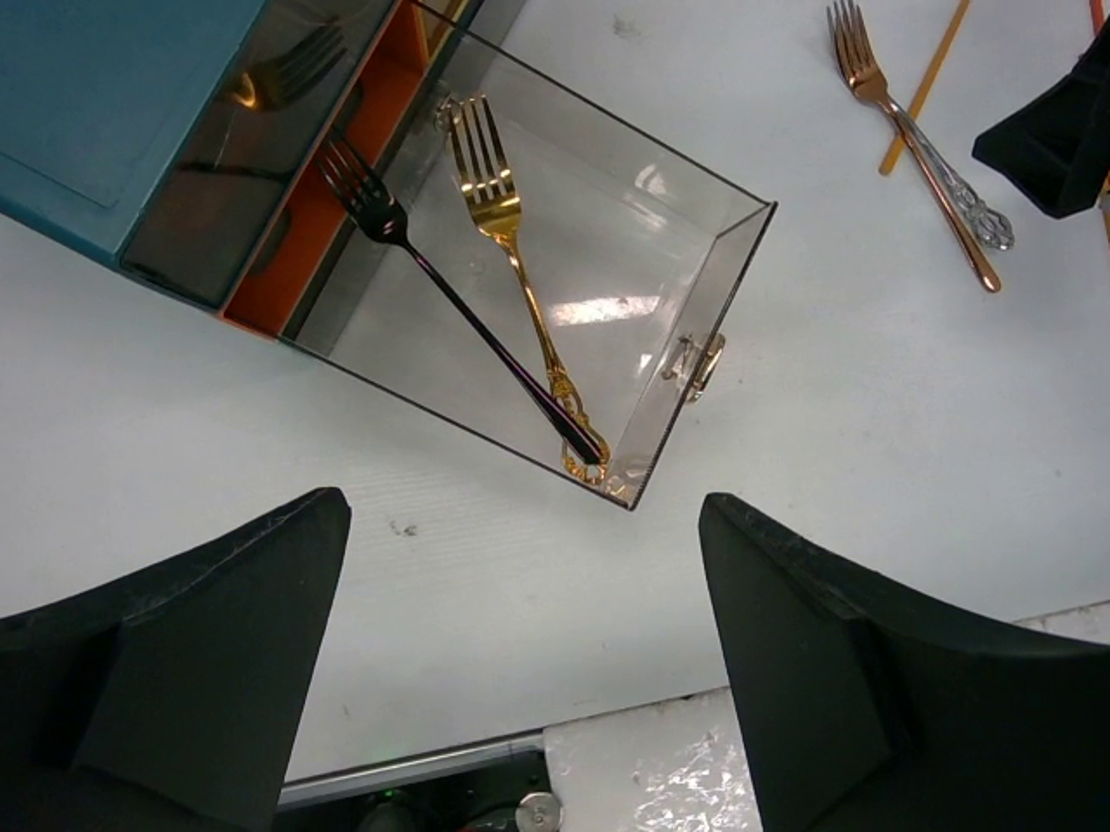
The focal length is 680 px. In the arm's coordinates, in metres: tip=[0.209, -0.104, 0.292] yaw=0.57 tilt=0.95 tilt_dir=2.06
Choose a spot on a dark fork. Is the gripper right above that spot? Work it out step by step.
Dark fork: at (359, 189)
Going straight down, the gripper lands at: (490, 482)
Offset right in the image ≈ -0.069 m
Offset up in the image ≈ 0.146 m
Image right, in the arm's axes = (cos(yaw), sin(yaw)) = (cos(0.57), sin(0.57)) = (0.842, 0.540)
Image up, in the arm's axes = (-sin(yaw), cos(yaw)) = (-0.540, 0.842)
Move = offset right * image right + offset up * image up = -0.069 * (0.842, 0.540) + 0.146 * (-0.540, 0.842) = (-0.137, 0.086) m
New position = tip + move = (0.209, -0.104) + (-0.137, 0.086) = (0.072, -0.018) m
Distance to move = sqrt((-0.137)^2 + 0.086^2) = 0.162 m
Lined up (within 0.02 m)? 0.162 >= 0.02, so no
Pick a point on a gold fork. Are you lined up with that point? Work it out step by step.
Gold fork: at (488, 177)
Going straight down, the gripper lands at: (490, 482)
Offset right in the image ≈ -0.006 m
Offset up in the image ≈ 0.152 m
Image right, in the arm's axes = (cos(yaw), sin(yaw)) = (cos(0.57), sin(0.57)) = (0.842, 0.540)
Image up, in the arm's axes = (-sin(yaw), cos(yaw)) = (-0.540, 0.842)
Move = offset right * image right + offset up * image up = -0.006 * (0.842, 0.540) + 0.152 * (-0.540, 0.842) = (-0.087, 0.125) m
New position = tip + move = (0.209, -0.104) + (-0.087, 0.125) = (0.122, 0.021) m
Distance to move = sqrt((-0.087)^2 + 0.125^2) = 0.152 m
Lined up (within 0.02 m)? 0.152 >= 0.02, so no
